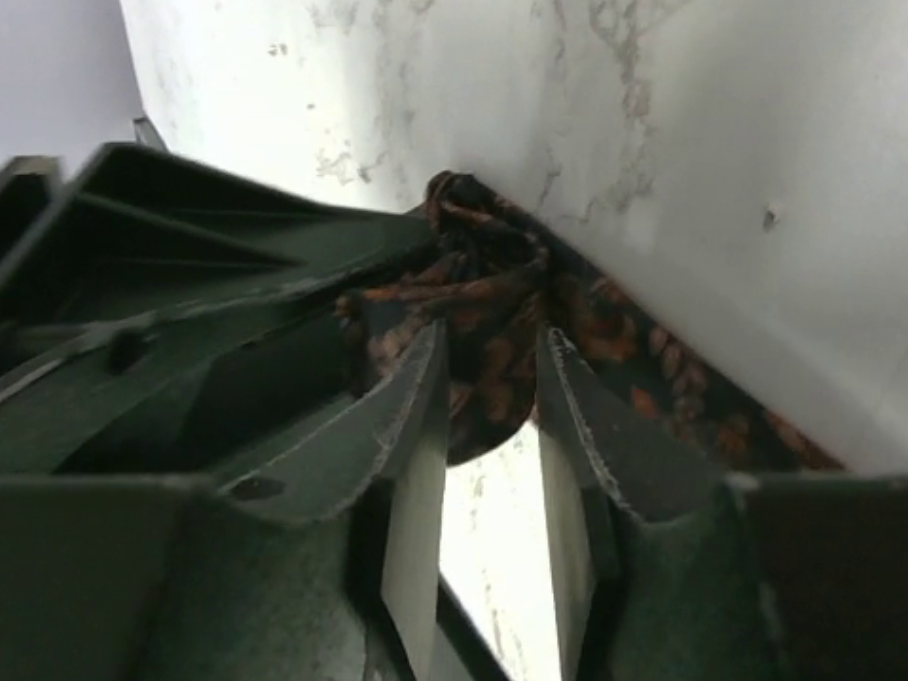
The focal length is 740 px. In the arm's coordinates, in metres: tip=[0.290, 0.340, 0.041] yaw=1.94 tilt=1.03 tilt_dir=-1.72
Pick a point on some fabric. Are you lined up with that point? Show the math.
Fabric: pixel (503, 276)
Where the gripper would land if it went straight down: (579, 309)
Offset right in the image ≈ -0.010 m
Offset up in the image ≈ 0.007 m
Image right, in the arm's axes = (cos(yaw), sin(yaw)) = (cos(1.94), sin(1.94)) = (-0.361, 0.933)
Image up, in the arm's axes = (-sin(yaw), cos(yaw)) = (-0.933, -0.361)
Move = offset right × image right + offset up × image up = -0.010 × (-0.361, 0.933) + 0.007 × (-0.933, -0.361) = (-0.003, -0.012) m
Target = tip + move = (0.290, 0.340) + (-0.003, -0.012) = (0.287, 0.328) m
Length of the move = √((-0.003)² + (-0.012)²) = 0.012 m
Lined up (within 0.02 m)? 0.012 < 0.02, so yes
